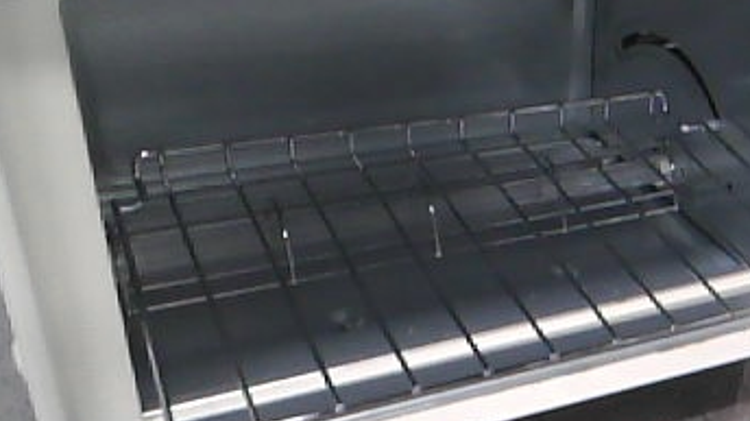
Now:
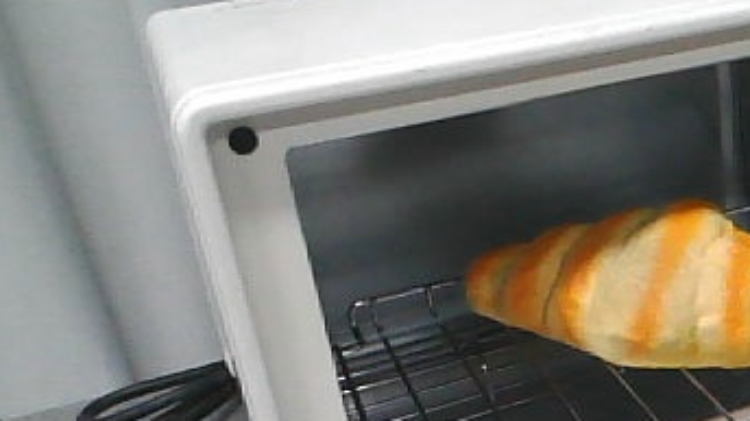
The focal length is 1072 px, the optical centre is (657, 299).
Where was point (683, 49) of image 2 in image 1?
out of view
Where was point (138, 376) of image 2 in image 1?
out of view
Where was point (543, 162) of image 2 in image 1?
[376, 11]
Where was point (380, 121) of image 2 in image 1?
out of view
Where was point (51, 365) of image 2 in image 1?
out of view
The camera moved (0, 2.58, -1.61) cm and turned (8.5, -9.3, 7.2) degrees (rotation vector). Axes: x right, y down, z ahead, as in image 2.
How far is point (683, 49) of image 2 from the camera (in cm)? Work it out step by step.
In image 1: out of view, so can't triangulate
Depth by eye: about 35.2 cm
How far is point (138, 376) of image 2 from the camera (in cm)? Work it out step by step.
In image 1: out of view, so can't triangulate
Depth by eye: about 62.1 cm
